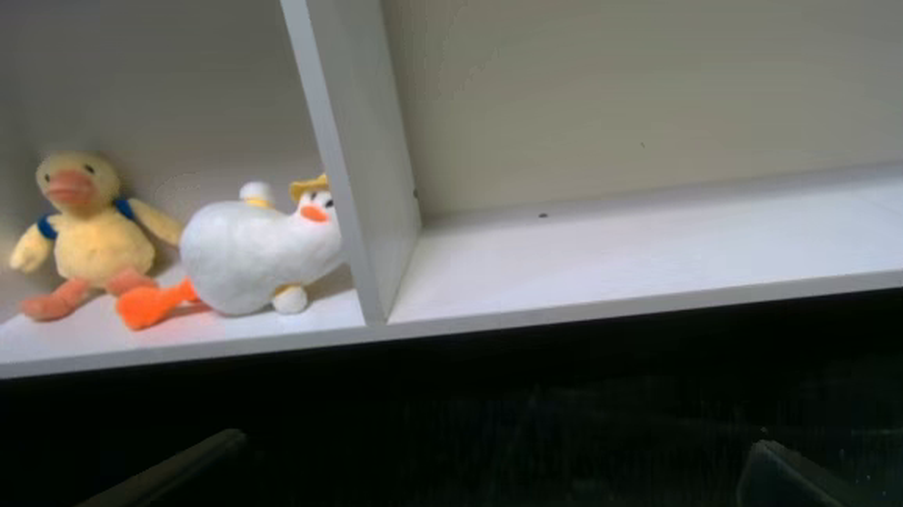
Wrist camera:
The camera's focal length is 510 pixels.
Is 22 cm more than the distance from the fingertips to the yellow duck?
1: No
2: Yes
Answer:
1
